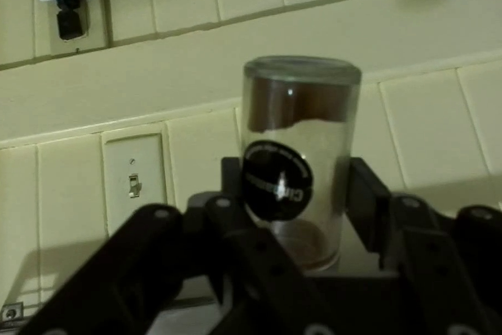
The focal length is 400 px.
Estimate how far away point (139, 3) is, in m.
0.525
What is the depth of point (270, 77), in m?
0.136
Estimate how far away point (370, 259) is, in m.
0.397
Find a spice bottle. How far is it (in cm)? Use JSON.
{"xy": [302, 142], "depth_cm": 13.6}
